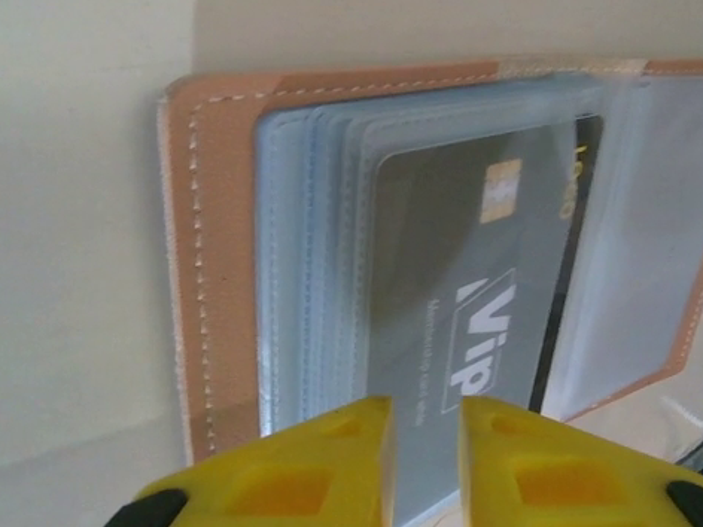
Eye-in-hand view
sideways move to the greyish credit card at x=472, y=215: 0.8 cm to the right.
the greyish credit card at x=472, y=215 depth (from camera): 10.1 cm.
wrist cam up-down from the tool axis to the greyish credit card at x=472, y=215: 2.7 cm up.
